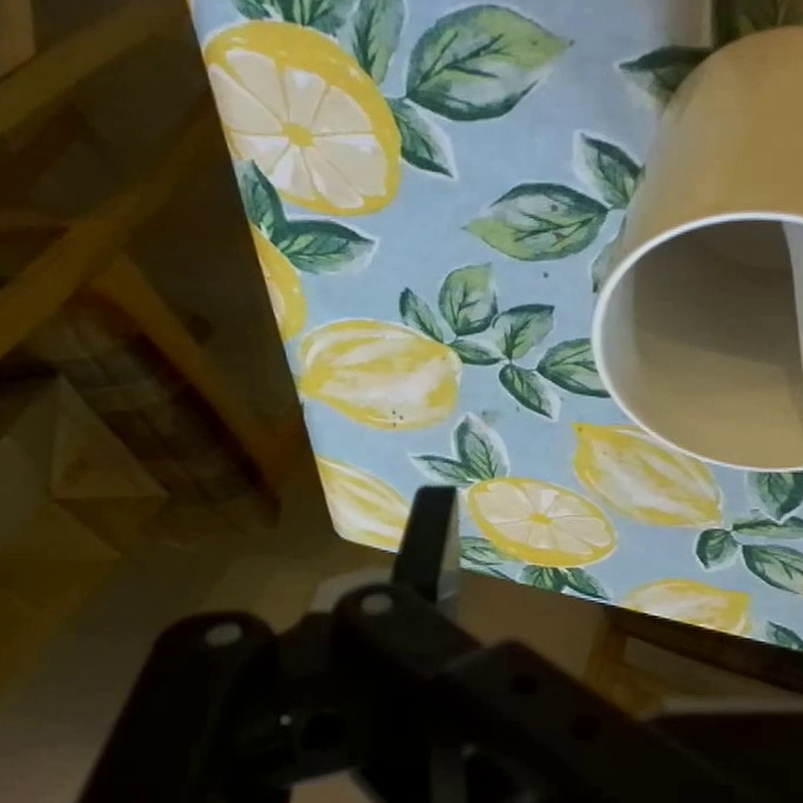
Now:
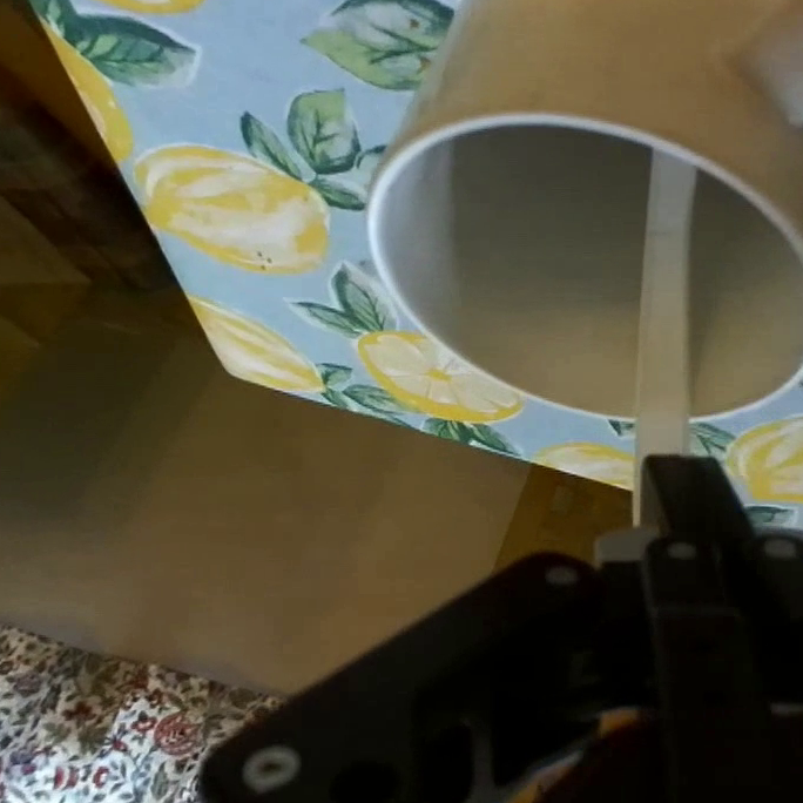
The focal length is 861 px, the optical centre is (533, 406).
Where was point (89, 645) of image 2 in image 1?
out of view
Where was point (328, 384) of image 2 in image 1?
hidden
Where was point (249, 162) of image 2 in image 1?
[400, 330]
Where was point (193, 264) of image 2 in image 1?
[331, 427]
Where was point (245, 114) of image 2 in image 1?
[405, 290]
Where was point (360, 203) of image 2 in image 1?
[490, 359]
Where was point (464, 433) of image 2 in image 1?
[558, 580]
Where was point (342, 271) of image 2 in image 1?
[464, 422]
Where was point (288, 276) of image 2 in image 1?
[415, 431]
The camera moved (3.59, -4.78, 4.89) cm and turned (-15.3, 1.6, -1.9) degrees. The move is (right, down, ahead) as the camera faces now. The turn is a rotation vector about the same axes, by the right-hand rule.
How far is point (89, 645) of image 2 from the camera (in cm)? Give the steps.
Match in image 1: out of view, so can't triangulate
Depth by eye ≈ 114.4 cm
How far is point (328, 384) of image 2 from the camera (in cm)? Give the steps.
Match in image 1: hidden, so can't triangulate
Depth by eye ≈ 44.7 cm
